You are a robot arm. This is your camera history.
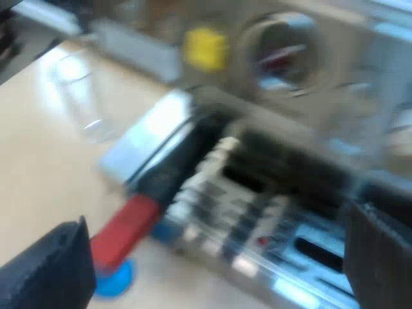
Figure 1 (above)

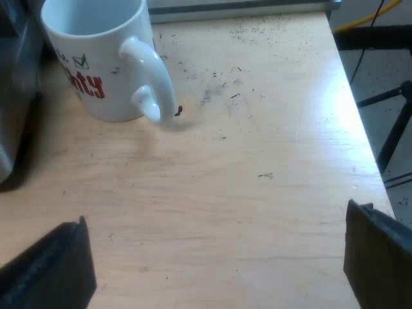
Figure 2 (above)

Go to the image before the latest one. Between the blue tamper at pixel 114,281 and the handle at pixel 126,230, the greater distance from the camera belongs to the blue tamper.
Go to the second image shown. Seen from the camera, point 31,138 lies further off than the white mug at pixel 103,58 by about 61mm.
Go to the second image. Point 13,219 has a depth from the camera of 307mm.
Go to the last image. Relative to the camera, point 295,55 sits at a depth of 394mm.
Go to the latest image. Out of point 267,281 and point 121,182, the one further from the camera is point 121,182.
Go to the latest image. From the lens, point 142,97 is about 331mm away.
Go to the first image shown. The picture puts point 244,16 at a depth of 194mm.
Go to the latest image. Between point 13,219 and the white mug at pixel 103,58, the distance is 142mm.
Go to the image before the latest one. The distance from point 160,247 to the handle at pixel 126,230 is 211mm.
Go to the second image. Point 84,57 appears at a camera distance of 289mm.
